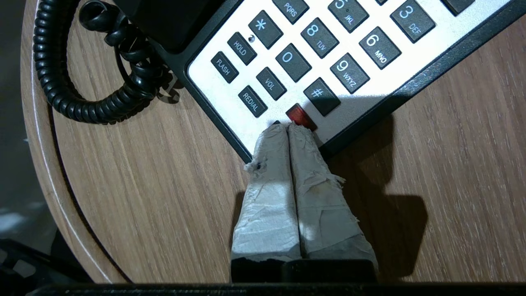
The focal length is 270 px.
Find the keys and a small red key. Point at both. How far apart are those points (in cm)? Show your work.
Keys: pixel (321, 39), depth ~ 11.3 cm
Small red key: pixel (301, 116), depth ~ 12.3 cm
Difference across the image ~ 3.3 cm
Depth difference = 12.3 - 11.3 = 1.0 cm
Distance = sqrt(difference across the image**2 + depth difference**2) = sqrt(3.3**2 + 1.0**2) = 3.4 cm
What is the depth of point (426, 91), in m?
0.14
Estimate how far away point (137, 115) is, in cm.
18.1
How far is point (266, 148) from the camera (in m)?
0.10
